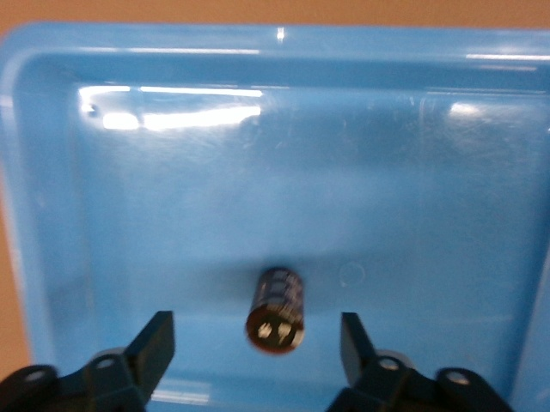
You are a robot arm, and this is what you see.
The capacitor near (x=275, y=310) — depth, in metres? Approx. 0.163 metres.
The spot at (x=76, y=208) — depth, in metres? Approx. 0.206 metres.
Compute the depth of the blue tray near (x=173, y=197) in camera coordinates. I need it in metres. Approx. 0.203 metres.
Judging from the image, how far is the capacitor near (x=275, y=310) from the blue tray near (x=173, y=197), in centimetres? Approx. 9.3 centimetres.
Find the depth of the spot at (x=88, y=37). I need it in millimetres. Approx. 156 millimetres.
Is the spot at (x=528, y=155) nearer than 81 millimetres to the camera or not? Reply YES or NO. NO.
